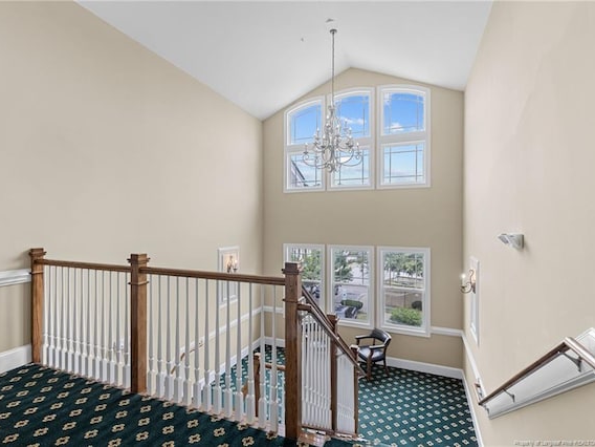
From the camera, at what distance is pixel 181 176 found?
17.3ft

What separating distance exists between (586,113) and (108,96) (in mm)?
4600

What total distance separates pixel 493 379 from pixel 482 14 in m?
4.12

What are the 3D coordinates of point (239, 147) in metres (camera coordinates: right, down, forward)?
(-1.24, -1.61, 6.94)

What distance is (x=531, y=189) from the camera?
2359 mm

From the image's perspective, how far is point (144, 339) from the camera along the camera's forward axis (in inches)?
108

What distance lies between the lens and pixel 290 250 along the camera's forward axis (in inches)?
305

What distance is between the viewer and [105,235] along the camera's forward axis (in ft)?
13.2

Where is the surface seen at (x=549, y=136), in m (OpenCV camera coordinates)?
(1.54, -0.53, 2.04)

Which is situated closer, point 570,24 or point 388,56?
point 570,24

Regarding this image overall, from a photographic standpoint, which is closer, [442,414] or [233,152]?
[442,414]

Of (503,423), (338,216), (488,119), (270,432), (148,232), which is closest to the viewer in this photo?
(270,432)

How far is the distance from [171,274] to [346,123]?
19.1ft

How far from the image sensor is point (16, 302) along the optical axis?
3.11m

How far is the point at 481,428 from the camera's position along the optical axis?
4243 mm

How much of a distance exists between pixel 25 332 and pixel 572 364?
4.27m

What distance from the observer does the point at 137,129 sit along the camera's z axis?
14.6 feet

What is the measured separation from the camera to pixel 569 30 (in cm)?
177

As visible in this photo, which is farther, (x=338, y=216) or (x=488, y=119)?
(x=338, y=216)

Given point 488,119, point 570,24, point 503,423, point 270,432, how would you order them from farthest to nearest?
point 488,119, point 503,423, point 270,432, point 570,24

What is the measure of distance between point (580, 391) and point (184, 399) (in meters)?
2.48

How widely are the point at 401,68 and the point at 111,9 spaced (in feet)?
15.7

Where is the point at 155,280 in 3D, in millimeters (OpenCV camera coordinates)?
(-2014, 808, 4621)
